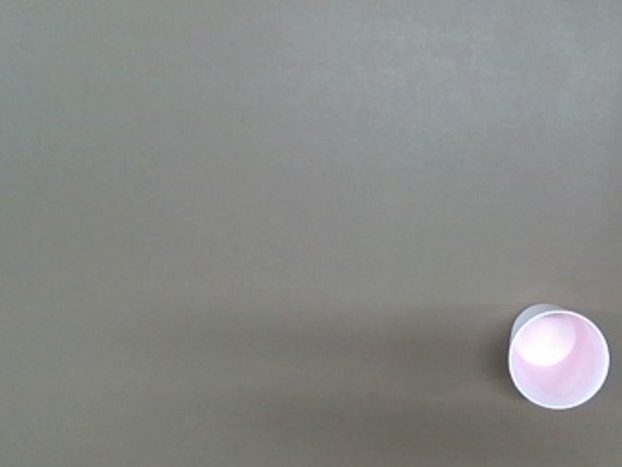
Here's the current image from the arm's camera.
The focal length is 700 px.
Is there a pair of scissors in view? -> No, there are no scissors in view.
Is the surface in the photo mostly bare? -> Yes, mostly bare.
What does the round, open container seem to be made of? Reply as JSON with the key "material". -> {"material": "paper or plastic"}
Estimate the camera's range to the cup at pixel 558,360. In inches, please. Roughly is fine. Return JSON. -> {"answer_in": 23}
